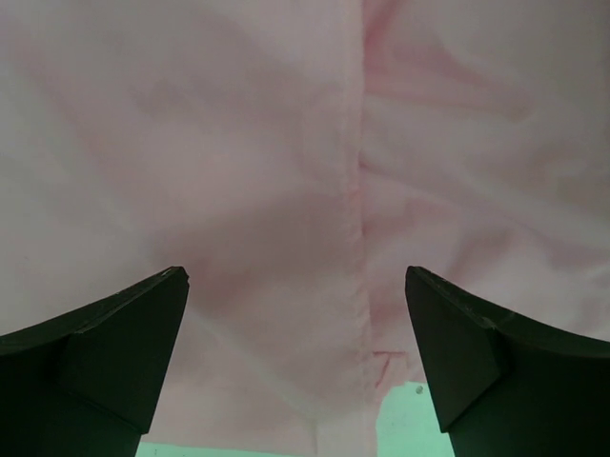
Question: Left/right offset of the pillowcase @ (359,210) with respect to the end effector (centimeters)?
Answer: 3.5 cm right.

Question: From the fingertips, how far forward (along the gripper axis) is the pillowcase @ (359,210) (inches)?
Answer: 2.3 in.

